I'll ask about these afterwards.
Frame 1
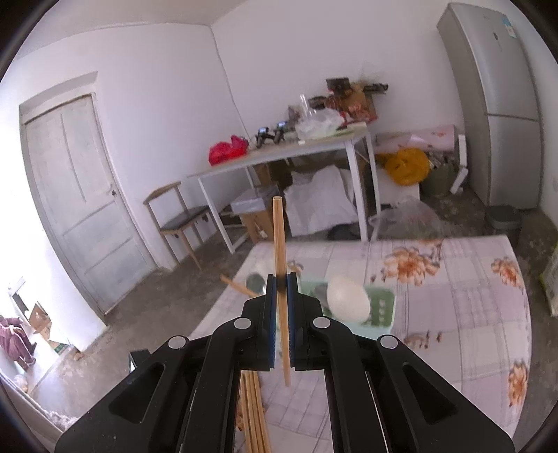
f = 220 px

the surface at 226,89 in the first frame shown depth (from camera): 2.09 m
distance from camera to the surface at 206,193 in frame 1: 1.50 m
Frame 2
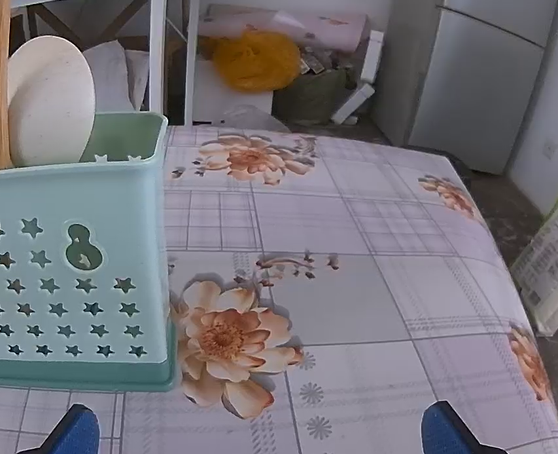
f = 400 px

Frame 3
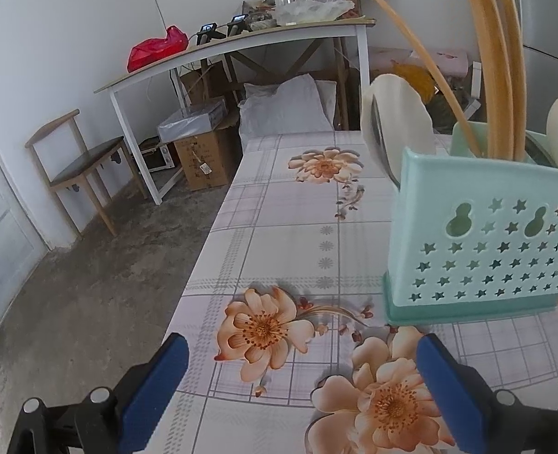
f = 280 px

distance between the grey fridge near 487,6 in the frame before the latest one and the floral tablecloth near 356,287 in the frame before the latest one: 1.73 m
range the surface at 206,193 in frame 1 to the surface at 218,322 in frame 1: 1.27 m
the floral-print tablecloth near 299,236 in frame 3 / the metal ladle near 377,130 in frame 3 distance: 0.18 m
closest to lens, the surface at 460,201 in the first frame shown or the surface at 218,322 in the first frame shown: the surface at 218,322 in the first frame shown
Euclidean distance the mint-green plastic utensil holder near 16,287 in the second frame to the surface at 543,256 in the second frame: 1.31 m
